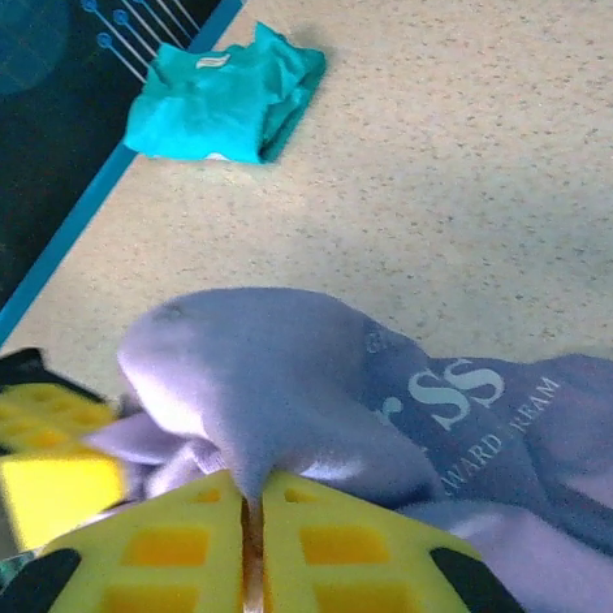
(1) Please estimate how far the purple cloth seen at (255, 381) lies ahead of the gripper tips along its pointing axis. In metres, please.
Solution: That'd be 0.018 m.
